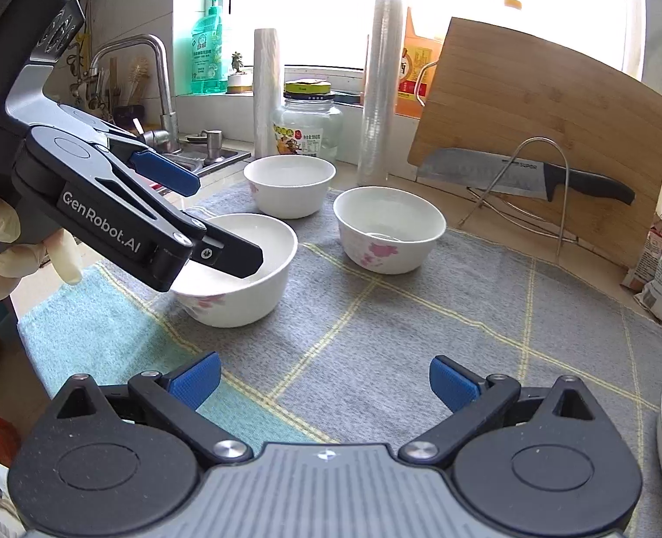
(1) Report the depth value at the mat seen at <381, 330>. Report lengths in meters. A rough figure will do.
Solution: 0.25 m
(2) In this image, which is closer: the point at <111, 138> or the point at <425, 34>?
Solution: the point at <111, 138>
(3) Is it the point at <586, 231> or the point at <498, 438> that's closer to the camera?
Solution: the point at <498, 438>
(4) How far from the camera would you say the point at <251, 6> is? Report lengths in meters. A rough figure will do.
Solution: 0.61 m
